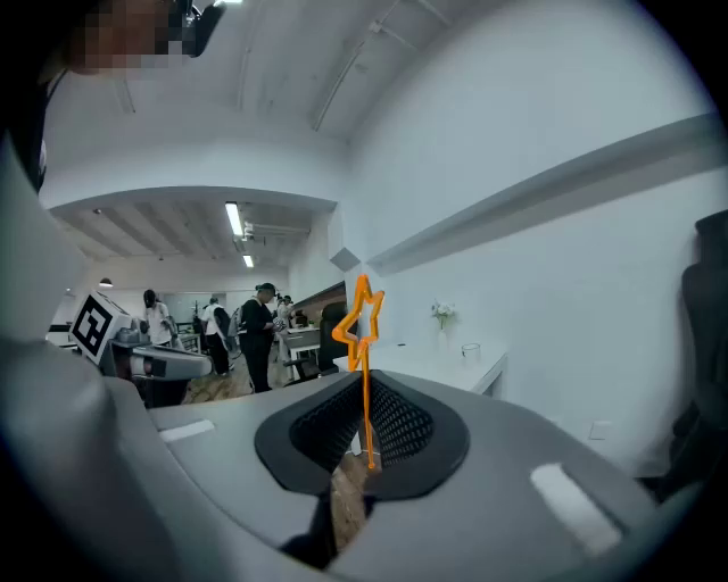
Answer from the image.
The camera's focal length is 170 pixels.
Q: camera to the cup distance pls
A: 0.60 m
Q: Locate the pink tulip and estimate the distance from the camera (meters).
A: no pink tulip in this image
